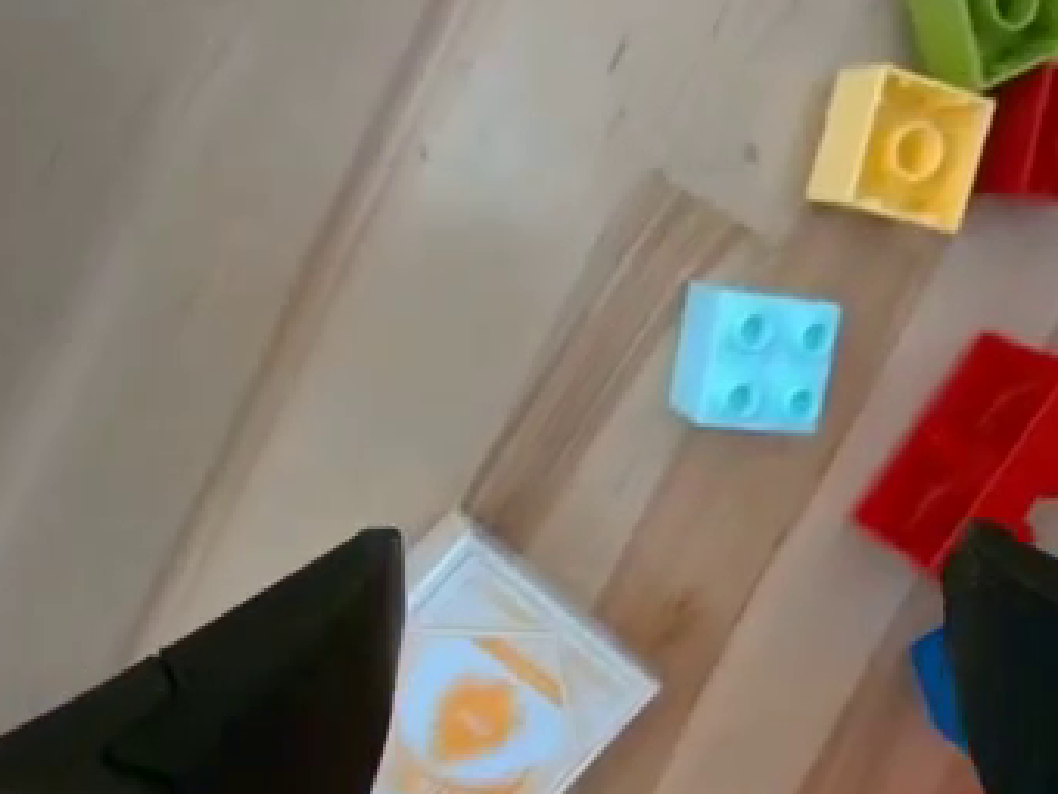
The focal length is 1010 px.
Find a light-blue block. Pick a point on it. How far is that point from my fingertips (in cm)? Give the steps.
Where the fingertips would meet: pixel (671, 565), depth ~ 11.0 cm
Light-blue block: pixel (760, 337), depth ~ 23.0 cm
Forward = object depth - fingertip depth = 23.0 - 11.0 = 12.0 cm
Right of the fingertips ~ 3.1 cm
Down from the fingertips ~ -3.1 cm
Total distance = sqrt(forward**2 + right**2 + down**2) = sqrt(12.0**2 + 3.1**2 + (-3.1)**2) = 12.8 cm
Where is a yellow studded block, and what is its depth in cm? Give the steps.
Pixel: (903, 119)
Opposite edges: (825, 127), (979, 165)
Size in pixels = sqrt((979 - 825)**2 + (165 - 127)**2) = 159 px
True size ~ 3.6 cm
Depth = focal length * true size / size in pixels = 1010 * 3.6 / 159 = 22.9 cm
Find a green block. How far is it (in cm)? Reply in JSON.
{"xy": [994, 1], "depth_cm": 22.7}
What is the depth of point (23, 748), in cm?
6.2
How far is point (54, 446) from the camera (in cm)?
21.2
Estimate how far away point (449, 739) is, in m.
0.232
